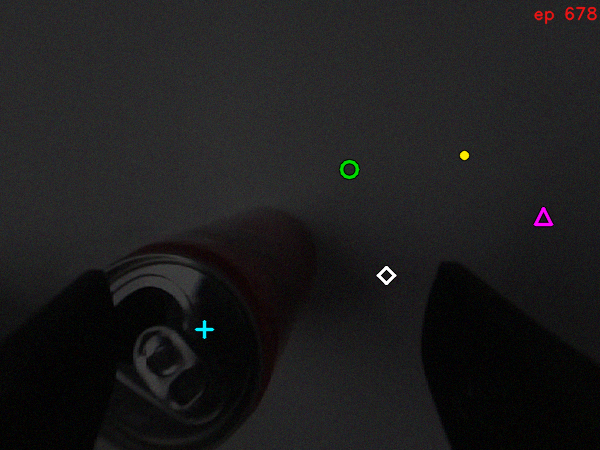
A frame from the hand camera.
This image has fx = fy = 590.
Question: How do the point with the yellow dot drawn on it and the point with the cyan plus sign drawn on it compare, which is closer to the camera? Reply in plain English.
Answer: Looks like the point with the cyan plus sign drawn on it.

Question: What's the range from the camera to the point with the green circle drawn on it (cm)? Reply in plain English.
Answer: Looks like 26.1 cm.

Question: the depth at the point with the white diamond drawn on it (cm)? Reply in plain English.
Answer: That's 26.5 cm.

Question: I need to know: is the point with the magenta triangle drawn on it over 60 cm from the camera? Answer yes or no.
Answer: No.

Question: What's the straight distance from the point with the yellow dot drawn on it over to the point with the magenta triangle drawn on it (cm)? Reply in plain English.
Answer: About 4.1 cm apart.

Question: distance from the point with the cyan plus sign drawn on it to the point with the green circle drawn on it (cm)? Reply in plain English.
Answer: The distance is about 14.6 cm.

